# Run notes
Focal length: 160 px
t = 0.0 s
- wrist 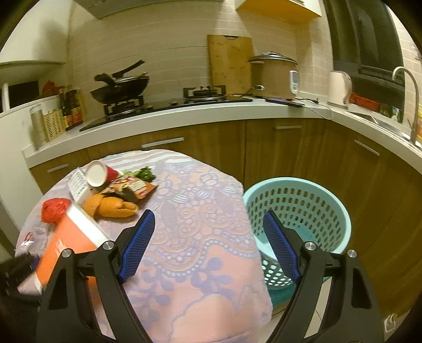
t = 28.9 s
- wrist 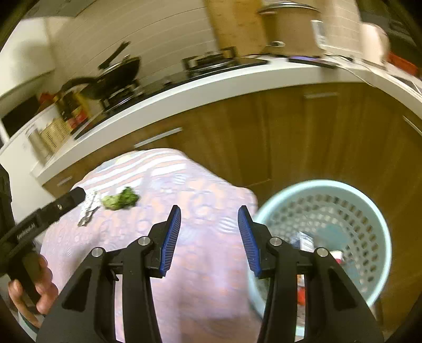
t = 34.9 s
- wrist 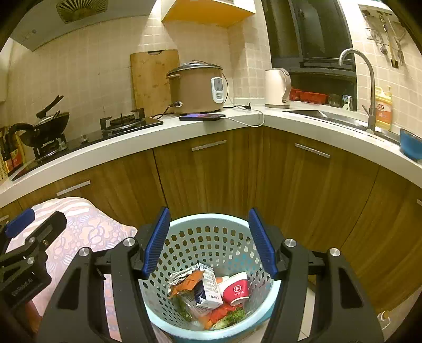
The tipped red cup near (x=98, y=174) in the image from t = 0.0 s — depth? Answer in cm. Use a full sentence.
The range from the camera to the tipped red cup near (x=98, y=174) in the image from t = 0.0 s is 26.2 cm.
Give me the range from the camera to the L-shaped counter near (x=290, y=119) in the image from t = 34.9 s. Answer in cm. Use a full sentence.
From the lens, the L-shaped counter near (x=290, y=119) in the image from t = 34.9 s is about 49.9 cm away.
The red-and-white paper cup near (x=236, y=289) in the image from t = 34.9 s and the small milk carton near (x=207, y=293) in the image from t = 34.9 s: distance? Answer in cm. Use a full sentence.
The estimated distance from the small milk carton near (x=207, y=293) in the image from t = 34.9 s to the red-and-white paper cup near (x=236, y=289) in the image from t = 34.9 s is 7.8 cm.
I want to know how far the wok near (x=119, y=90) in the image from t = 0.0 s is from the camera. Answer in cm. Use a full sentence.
The wok near (x=119, y=90) in the image from t = 0.0 s has a depth from the camera of 54.0 cm.
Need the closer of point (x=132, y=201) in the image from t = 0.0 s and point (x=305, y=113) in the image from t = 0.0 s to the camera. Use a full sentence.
In the depth comparison of point (x=132, y=201) in the image from t = 0.0 s and point (x=305, y=113) in the image from t = 0.0 s, the closer one is point (x=132, y=201) in the image from t = 0.0 s.
